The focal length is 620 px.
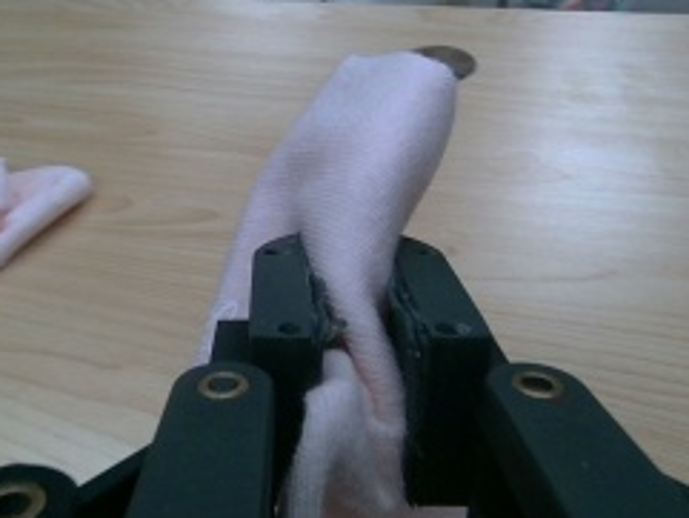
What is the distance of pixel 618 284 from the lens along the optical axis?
0.263 metres

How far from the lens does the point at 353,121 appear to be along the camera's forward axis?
0.108 m

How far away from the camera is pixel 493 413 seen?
0.234 feet

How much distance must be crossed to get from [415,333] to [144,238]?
0.797ft

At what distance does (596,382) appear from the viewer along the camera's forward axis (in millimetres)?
232

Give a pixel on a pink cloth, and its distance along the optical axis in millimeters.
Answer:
[361,170], 101 millimeters

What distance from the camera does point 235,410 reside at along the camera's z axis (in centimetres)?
6.6

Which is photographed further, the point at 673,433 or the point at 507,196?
the point at 507,196

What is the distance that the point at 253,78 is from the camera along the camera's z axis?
0.401 meters

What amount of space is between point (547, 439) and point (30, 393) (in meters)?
0.231

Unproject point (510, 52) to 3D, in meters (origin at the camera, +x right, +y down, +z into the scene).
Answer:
(0.104, -0.130, 0.400)

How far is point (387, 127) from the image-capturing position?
106 millimetres

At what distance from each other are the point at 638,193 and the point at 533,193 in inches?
1.88

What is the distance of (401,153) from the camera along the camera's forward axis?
10.3 centimetres

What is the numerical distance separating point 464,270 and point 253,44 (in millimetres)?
253

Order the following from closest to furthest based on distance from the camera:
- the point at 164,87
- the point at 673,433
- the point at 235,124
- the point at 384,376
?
the point at 384,376 → the point at 673,433 → the point at 235,124 → the point at 164,87

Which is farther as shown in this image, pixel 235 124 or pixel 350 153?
pixel 235 124

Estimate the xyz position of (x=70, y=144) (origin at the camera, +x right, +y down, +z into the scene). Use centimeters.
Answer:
(-16.6, -6.9, 36.2)
